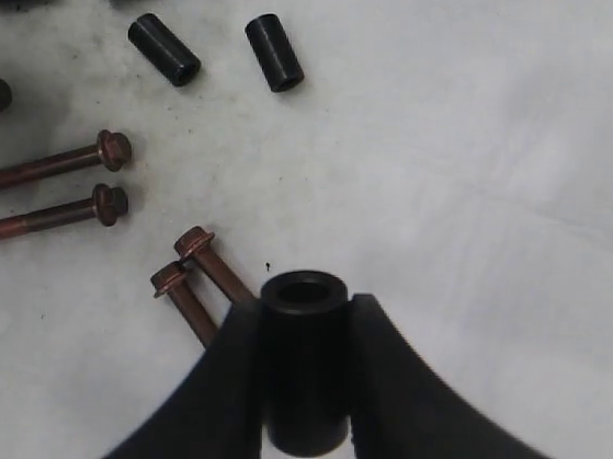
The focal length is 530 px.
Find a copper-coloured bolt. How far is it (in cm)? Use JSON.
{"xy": [111, 151], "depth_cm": 24.8}
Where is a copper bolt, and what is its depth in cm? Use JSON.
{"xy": [109, 204], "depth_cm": 24.5}
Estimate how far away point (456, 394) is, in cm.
7.7
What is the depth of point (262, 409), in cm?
10.0
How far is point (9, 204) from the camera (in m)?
0.261
